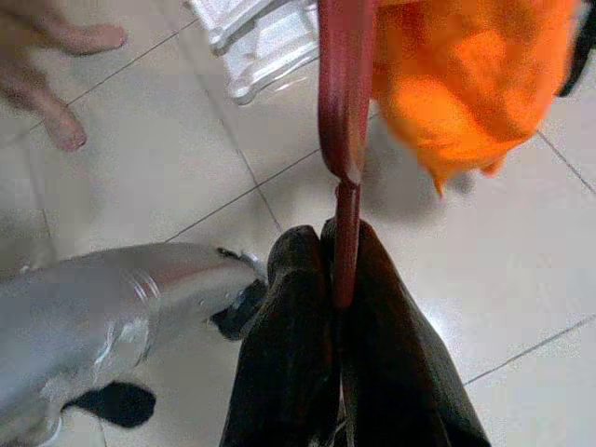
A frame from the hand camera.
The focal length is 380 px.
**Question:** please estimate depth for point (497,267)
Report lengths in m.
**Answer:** 0.672

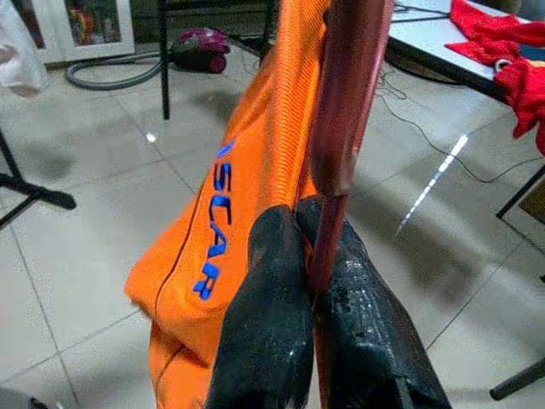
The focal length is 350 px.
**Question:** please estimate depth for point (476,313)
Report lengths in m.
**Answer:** 0.998

